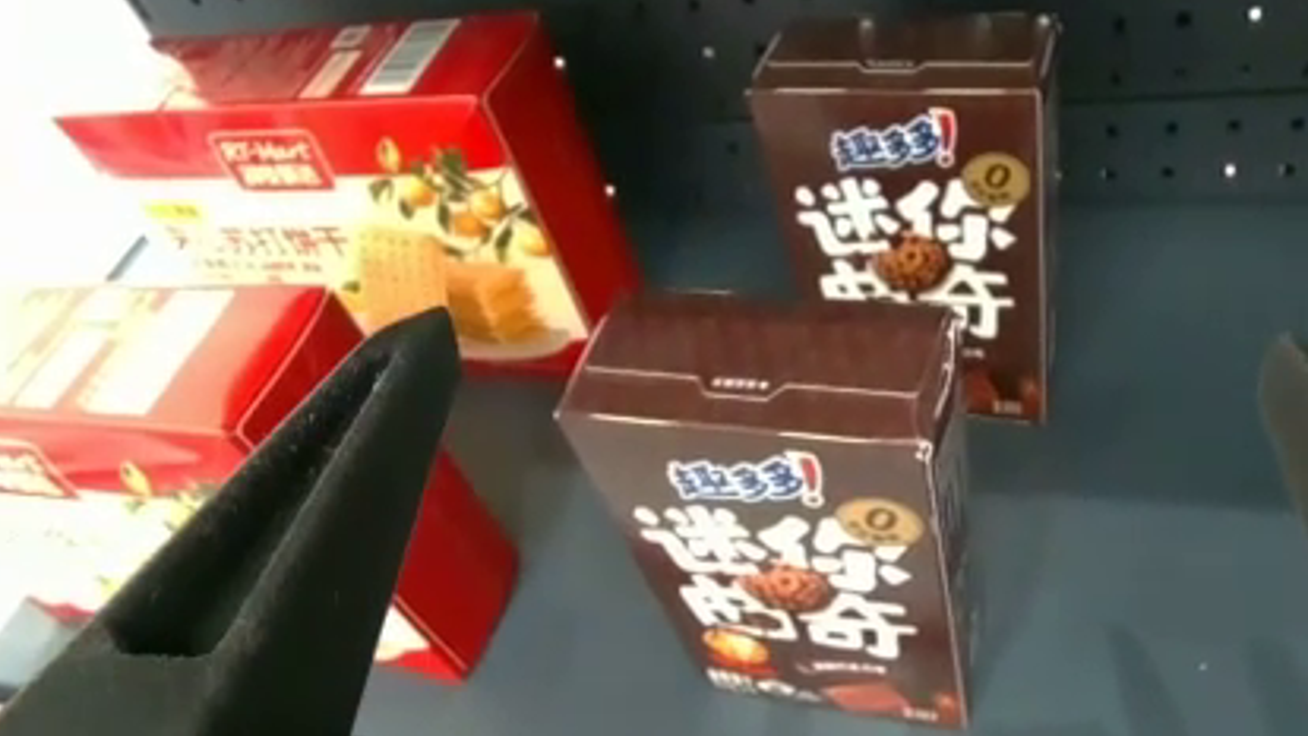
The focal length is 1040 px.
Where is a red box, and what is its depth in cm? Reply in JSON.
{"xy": [352, 159], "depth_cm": 37.8}
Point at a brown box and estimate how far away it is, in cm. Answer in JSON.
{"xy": [759, 415], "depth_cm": 23.0}
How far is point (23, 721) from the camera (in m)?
0.07
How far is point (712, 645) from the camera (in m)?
0.33
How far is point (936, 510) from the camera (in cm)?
23.6
